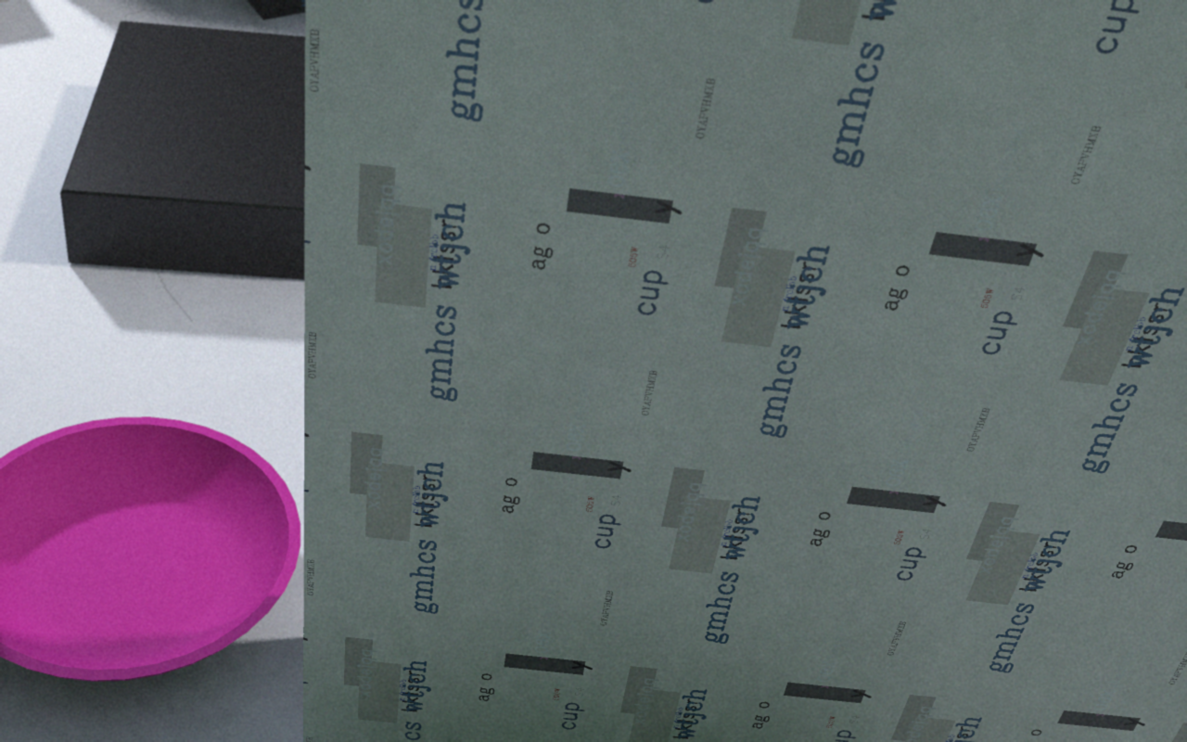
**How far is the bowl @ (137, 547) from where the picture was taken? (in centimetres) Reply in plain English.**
Approximately 41.8 centimetres.

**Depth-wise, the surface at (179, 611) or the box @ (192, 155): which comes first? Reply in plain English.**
Pretty sure it's the surface at (179, 611).

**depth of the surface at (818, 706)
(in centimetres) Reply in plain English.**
Maybe 33.7 centimetres.

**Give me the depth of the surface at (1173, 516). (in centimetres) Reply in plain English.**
About 29.6 centimetres.

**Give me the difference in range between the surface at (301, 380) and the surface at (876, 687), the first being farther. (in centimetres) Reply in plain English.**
About 14.5 centimetres.

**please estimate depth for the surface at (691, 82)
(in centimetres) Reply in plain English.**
That's 23.8 centimetres.

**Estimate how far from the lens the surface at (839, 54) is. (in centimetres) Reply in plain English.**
I'd say 23.4 centimetres.

